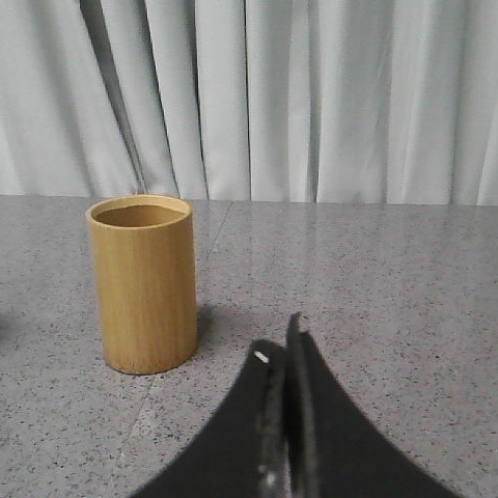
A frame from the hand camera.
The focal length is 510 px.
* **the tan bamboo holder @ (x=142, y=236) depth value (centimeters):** 38
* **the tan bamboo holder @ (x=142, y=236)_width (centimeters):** 8
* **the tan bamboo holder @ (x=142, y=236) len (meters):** 0.15
